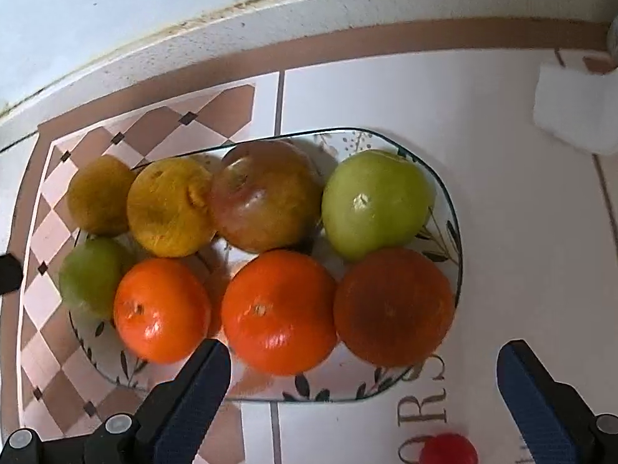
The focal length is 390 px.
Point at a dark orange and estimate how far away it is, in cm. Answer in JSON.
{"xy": [276, 313], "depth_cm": 17.4}
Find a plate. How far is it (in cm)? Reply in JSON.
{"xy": [342, 378], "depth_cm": 19.7}
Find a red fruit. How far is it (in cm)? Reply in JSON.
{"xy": [449, 459], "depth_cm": 17.4}
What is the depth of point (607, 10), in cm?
24.9
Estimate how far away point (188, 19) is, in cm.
27.1
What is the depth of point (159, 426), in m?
0.069
